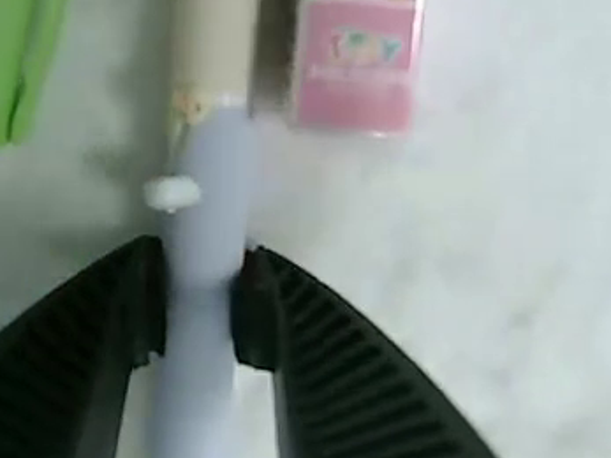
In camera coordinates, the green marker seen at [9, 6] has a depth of 13.1 cm.
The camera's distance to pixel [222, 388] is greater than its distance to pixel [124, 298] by 3.2 cm.
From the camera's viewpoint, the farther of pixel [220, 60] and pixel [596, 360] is pixel [596, 360].
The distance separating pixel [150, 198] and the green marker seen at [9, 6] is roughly 4.2 cm.
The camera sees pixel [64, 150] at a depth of 15.1 cm.
